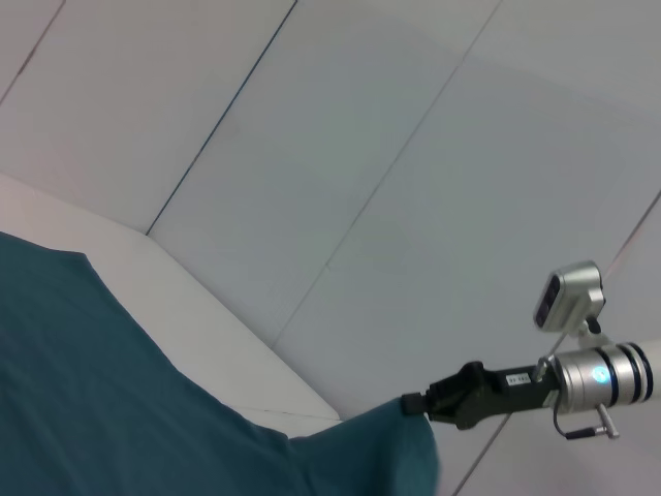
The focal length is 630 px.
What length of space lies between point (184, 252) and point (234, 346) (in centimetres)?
32.2

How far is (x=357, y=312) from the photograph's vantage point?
3.299 feet

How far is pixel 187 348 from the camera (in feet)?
2.59

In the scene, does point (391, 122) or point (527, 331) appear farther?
point (391, 122)

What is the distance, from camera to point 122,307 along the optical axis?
758 mm

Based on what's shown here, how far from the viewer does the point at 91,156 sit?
1071mm

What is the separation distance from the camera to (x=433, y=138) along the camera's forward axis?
3.318ft

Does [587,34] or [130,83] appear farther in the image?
[130,83]

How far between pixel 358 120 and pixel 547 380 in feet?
2.07

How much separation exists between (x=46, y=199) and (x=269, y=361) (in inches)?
17.15

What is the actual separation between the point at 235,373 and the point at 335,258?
29.8 cm

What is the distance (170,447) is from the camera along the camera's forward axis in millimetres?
533

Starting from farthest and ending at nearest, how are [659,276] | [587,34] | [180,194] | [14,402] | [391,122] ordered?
[180,194], [391,122], [587,34], [659,276], [14,402]

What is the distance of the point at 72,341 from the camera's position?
603 mm

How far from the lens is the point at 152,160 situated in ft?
3.80

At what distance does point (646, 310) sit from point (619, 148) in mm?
226

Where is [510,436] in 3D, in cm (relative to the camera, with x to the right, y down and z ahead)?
(25.0, 24.7, 84.9)

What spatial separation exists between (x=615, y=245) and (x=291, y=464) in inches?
20.64

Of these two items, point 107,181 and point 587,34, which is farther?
point 107,181

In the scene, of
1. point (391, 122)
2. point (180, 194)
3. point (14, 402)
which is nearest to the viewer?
point (14, 402)

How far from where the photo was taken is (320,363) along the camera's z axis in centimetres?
101.2

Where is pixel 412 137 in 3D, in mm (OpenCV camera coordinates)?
(145, -187, 1030)

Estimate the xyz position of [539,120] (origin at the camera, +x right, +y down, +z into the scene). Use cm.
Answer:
(31.8, -19.4, 93.5)
